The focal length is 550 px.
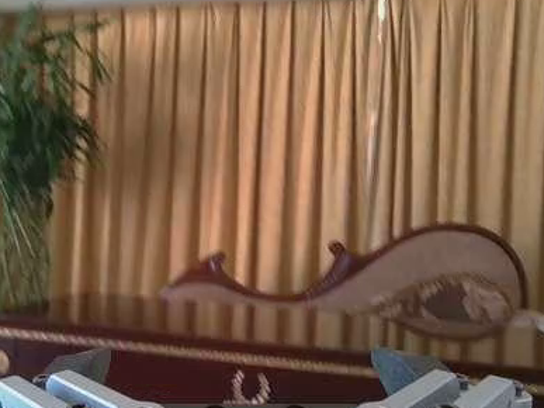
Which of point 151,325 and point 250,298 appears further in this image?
point 250,298

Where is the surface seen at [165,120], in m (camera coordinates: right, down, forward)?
(-0.653, -0.509, 3.336)

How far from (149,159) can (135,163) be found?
0.310 ft

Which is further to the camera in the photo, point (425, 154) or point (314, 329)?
point (425, 154)

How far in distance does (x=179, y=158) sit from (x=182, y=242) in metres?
0.510

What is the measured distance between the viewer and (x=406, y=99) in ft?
10.404

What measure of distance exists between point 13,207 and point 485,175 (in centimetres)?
247.8

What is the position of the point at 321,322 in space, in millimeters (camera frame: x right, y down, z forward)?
(105, 257, 1192)

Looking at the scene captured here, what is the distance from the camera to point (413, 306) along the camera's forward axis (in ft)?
7.388

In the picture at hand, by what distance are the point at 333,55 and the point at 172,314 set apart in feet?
7.680

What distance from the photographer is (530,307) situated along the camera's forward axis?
9.773 feet

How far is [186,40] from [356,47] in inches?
39.68

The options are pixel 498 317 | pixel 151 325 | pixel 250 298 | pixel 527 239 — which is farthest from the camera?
pixel 527 239

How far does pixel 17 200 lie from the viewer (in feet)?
8.770

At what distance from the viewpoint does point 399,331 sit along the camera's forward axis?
1.158 meters

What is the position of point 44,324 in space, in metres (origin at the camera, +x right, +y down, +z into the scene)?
(-0.464, 0.245, 1.072)

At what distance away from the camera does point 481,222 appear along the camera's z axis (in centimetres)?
304.1

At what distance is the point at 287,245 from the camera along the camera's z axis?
319.1cm

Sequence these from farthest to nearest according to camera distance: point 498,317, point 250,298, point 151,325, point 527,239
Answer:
point 527,239, point 250,298, point 498,317, point 151,325

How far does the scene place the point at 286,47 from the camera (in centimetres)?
324.4

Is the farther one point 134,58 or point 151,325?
point 134,58

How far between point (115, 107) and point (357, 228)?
164.5 centimetres

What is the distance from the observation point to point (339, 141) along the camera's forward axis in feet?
10.295
